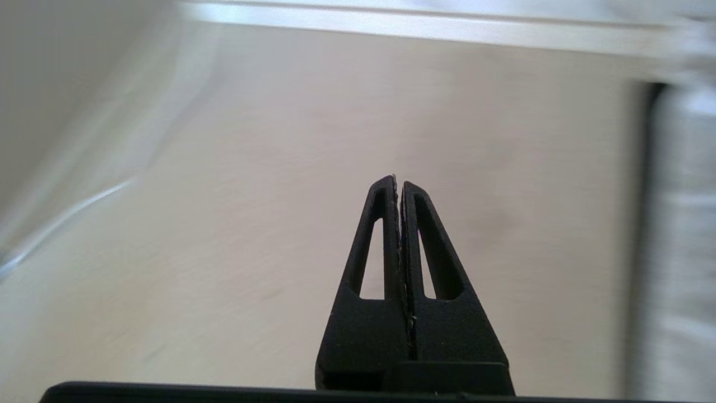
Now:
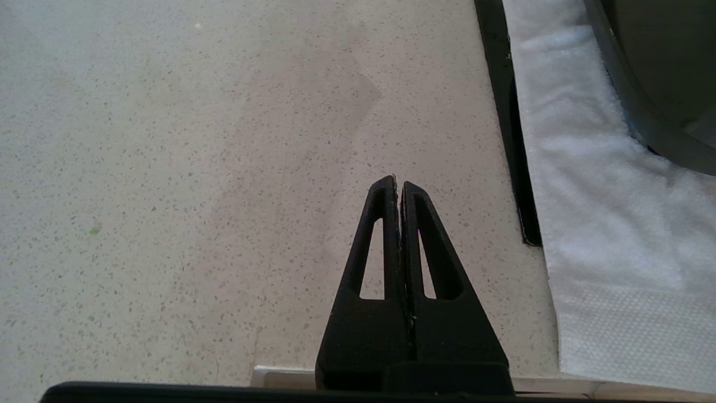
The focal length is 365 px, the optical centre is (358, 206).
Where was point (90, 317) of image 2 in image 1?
[269, 359]
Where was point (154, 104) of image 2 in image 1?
[326, 192]
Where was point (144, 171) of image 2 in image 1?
[314, 252]
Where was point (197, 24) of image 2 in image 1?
[366, 118]
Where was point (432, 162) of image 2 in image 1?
[553, 305]
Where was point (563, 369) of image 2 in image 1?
out of view
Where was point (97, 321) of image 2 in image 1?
[272, 364]
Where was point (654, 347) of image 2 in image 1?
out of view
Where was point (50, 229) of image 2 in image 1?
[248, 283]
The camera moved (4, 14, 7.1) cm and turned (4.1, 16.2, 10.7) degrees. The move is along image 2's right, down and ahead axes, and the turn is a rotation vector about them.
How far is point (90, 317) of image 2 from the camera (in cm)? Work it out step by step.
Match in image 1: (269, 359)
Lens distortion: small
With the camera's turn undone = (269, 359) rotated by (-4.1, -16.2, -10.7) degrees = (182, 436)
Parallax in y = 436 - 317 = 119 px
Pixels from centre = 436 - 206 = 230 px
Depth = (focal length * move down - pixels from centre * move ahead) / parallax = (365 * 14 - 230 * 7.1) / 119 = (5110 - 1633) / 119 = 3477 / 119 = 29.2 cm
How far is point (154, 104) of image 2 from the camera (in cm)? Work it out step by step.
Match in image 1: (326, 192)
Lens distortion: small
With the camera's turn undone = (326, 192) rotated by (-4.1, -16.2, -10.7) degrees = (217, 235)
Parallax in y = 235 - 104 = 131 px
Pixels from centre = 235 - 206 = 29 px
Depth = (focal length * move down - pixels from centre * move ahead) / parallax = (365 * 14 - 29 * 7.1) / 131 = (5110 - 205.9) / 131 = 4904.1 / 131 = 37.4 cm
